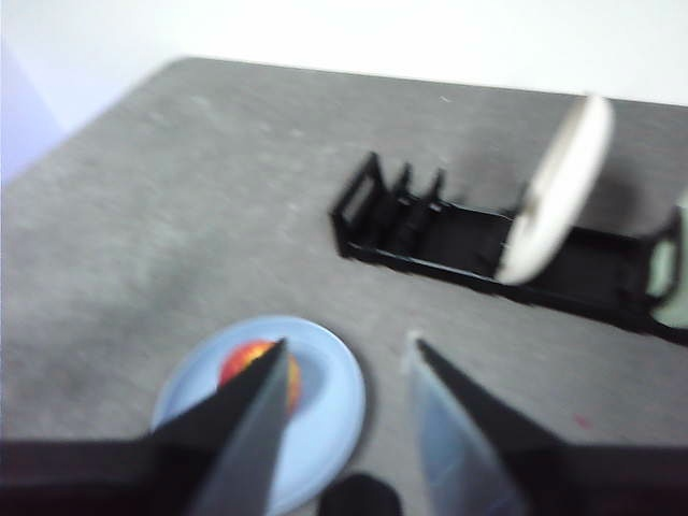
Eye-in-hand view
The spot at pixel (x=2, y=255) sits 686 mm from the camera.
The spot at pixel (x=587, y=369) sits 469 mm from the camera.
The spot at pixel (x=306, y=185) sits 702 mm from the camera.
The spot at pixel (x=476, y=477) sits 82 mm from the camera.
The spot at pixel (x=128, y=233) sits 684 mm from the camera.
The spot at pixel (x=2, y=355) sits 572 mm from the camera.
